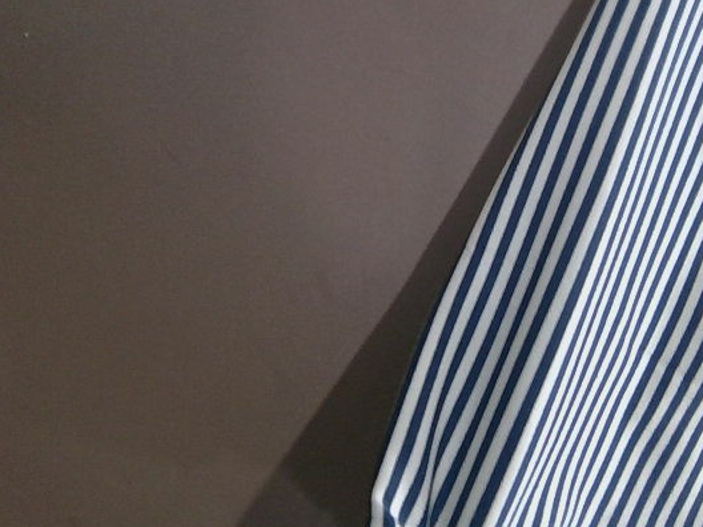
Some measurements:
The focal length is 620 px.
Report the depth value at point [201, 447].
I'd say 18.7 centimetres.
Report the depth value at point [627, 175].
I'd say 19.5 centimetres.
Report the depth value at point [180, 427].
I'd say 18.7 centimetres.
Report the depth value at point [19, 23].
I'd say 18.8 centimetres.
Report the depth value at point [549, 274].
I'd say 18.9 centimetres.
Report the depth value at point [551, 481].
I'd say 18.9 centimetres.
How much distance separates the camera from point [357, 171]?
It's roughly 19.7 centimetres from the lens.
